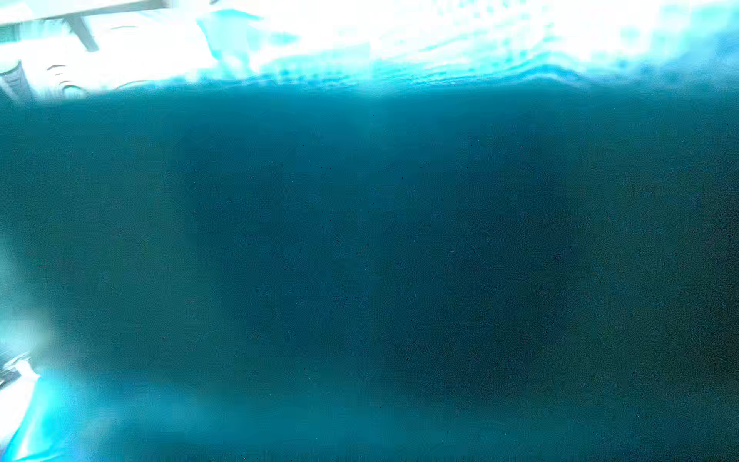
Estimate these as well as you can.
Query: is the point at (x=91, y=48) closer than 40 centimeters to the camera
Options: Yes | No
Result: Yes
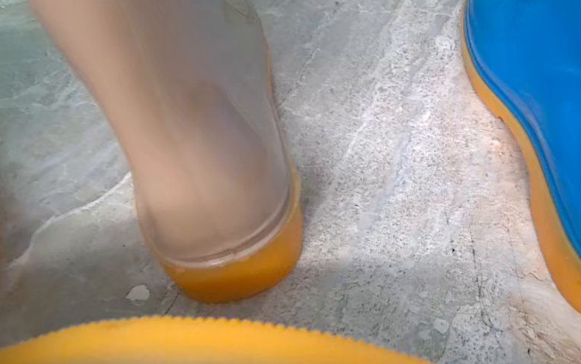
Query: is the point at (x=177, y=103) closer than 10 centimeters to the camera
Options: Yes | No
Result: No
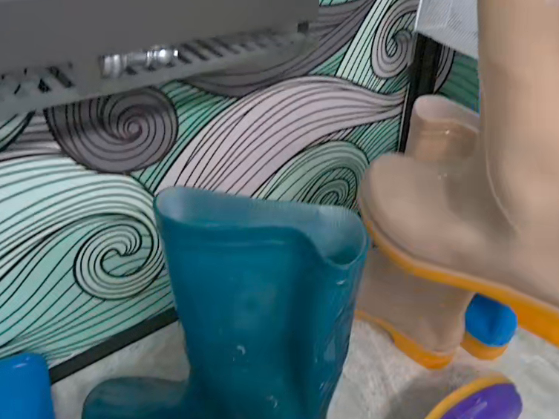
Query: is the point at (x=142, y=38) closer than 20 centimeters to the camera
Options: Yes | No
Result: No
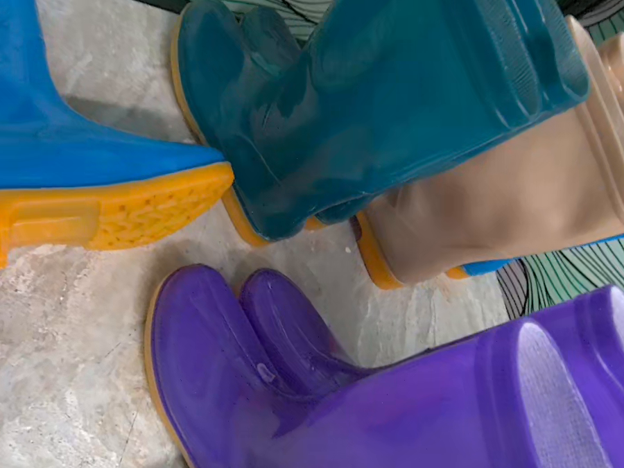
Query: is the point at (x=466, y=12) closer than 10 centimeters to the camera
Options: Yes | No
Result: No
